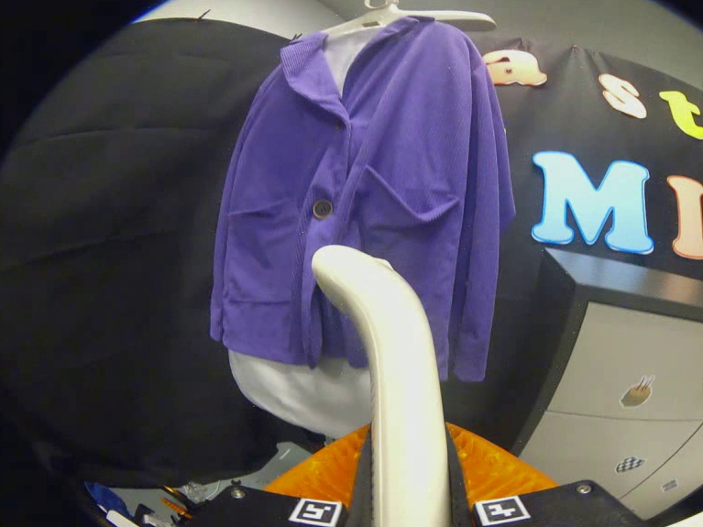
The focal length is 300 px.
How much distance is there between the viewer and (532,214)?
2.149ft

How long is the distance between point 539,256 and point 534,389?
0.510m

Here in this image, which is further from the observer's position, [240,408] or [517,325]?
[240,408]

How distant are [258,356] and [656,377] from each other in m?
0.484

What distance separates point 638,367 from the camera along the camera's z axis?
0.165 meters

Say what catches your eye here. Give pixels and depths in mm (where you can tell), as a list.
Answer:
- white garment [307, 392]: 357 mm
- cream garment steamer [399, 388]
- purple corduroy jacket [371, 195]: 289 mm
- white hanger [407, 16]
- grey cabinet [665, 388]

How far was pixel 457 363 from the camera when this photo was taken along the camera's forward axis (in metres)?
0.293

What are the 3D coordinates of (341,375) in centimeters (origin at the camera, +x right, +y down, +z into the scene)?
(-1.5, 14.5, 32.2)

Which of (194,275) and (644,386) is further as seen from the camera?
(194,275)

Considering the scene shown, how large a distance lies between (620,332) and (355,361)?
263 millimetres

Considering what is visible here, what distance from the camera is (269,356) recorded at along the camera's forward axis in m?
0.380

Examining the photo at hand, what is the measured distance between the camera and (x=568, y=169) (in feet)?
1.990

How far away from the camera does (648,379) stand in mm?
157

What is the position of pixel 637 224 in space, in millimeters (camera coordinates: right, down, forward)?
(707, -152, 500)

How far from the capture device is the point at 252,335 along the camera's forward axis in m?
0.390

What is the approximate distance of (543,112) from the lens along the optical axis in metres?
0.641

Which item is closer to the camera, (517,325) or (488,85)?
(488,85)

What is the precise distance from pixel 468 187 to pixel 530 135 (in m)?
0.616
